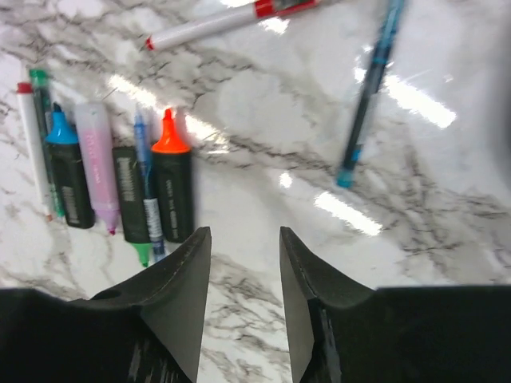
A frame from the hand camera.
<question>whats the distance gripper tips -> the blue cap near (62, 135)
Options: 6.5 inches | 3.5 inches | 22.6 inches | 12.1 inches</question>
<answer>6.5 inches</answer>
<question>does the green cap near (142, 249) fall within 10 inches of gripper tips
Options: Yes | No</question>
<answer>Yes</answer>
<question>Along the direction of approach, how far does the white pen near (25, 96) lie ahead of the tips?
Options: 2.4 inches | 4.5 inches</question>
<answer>4.5 inches</answer>
<question>How far are the tips of the gripper jaws from the blue pen near (362, 123)?
Options: 8.7 inches | 4.0 inches</question>
<answer>4.0 inches</answer>
<question>Find the left/right offset of the white pen near (25, 96) relative to the tips of the gripper.
Options: right by 6.2 inches | left by 6.2 inches</question>
<answer>left by 6.2 inches</answer>
